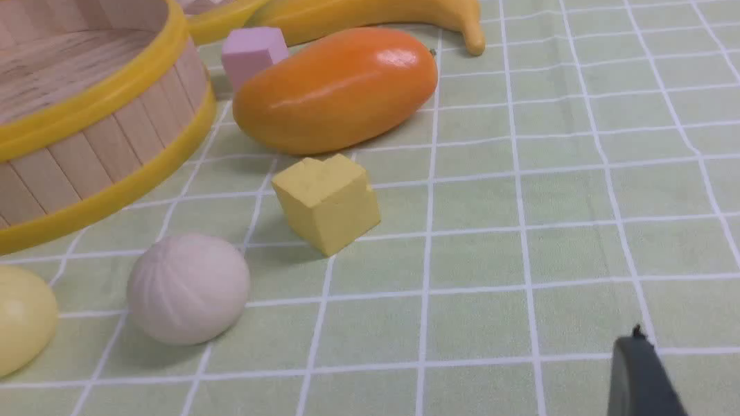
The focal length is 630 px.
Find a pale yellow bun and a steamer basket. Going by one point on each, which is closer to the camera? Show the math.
Pale yellow bun: pixel (20, 320), depth ≈ 26.9 cm
Steamer basket: pixel (89, 143), depth ≈ 33.6 cm
Depths: 26.9 < 33.6
Closer: pale yellow bun
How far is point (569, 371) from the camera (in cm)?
25.6
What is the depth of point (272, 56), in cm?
41.7
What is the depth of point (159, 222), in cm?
35.2
